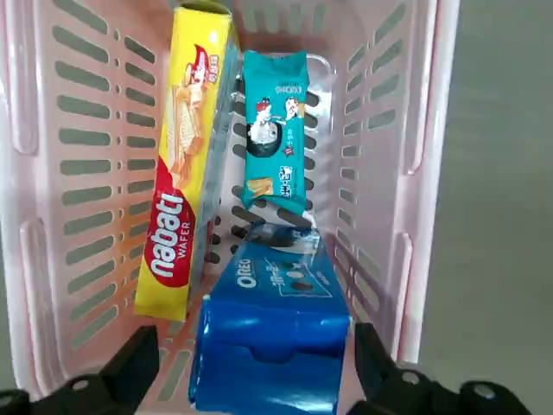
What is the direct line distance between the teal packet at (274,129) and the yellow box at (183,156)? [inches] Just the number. 3.3
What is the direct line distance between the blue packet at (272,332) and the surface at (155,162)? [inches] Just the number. 7.8
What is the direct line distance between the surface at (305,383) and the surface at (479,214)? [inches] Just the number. 9.8
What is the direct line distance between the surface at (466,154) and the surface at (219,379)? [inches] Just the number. 10.8
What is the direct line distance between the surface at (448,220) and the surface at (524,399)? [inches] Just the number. 7.8
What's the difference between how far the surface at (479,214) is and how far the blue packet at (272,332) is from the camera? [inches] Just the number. 6.5
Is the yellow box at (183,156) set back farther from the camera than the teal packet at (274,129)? No
